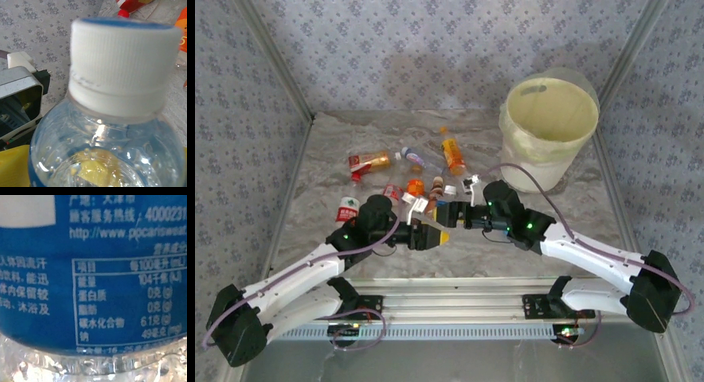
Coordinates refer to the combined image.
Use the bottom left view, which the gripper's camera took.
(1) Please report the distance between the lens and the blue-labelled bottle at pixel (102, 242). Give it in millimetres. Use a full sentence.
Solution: The blue-labelled bottle at pixel (102, 242) lies at roughly 55 millimetres from the camera.
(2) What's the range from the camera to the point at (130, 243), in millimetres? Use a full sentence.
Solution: The point at (130, 243) lies at roughly 56 millimetres from the camera.
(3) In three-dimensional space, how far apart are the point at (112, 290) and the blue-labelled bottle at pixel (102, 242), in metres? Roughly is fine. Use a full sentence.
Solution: Measured point to point, the point at (112, 290) and the blue-labelled bottle at pixel (102, 242) are 0.01 metres apart.
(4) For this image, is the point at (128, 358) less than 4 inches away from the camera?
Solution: yes
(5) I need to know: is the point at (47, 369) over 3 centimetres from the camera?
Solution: yes
